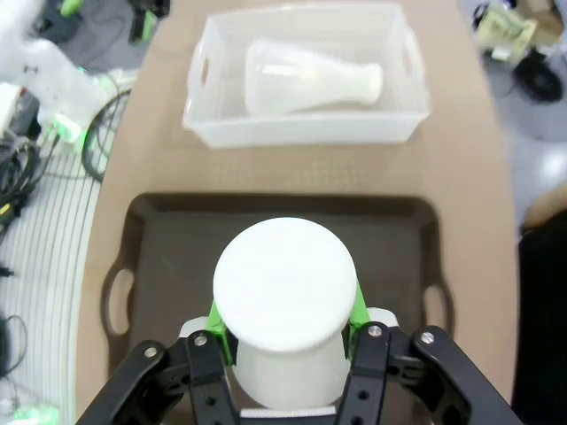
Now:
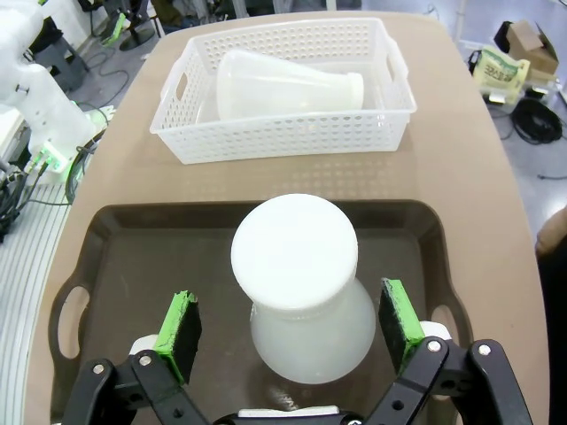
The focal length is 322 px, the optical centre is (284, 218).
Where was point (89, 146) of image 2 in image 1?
[101, 115]
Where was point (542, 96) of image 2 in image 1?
[545, 57]
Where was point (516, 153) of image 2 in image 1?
[514, 112]
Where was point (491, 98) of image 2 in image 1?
[493, 55]
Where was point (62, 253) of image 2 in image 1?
[98, 235]
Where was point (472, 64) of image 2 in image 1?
[477, 19]
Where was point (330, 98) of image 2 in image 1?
[349, 93]
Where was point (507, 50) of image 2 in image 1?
[513, 5]
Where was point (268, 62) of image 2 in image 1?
[291, 57]
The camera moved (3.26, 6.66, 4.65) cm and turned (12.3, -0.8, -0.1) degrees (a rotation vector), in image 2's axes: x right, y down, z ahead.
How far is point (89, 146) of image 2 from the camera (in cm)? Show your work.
Match in image 1: (101, 115)
Lens distortion: too large to triangulate
Estimated depth ≈ 64.8 cm
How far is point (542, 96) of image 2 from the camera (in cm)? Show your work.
Match in image 1: (545, 57)
Lens distortion: too large to triangulate
Estimated depth ≈ 135.2 cm
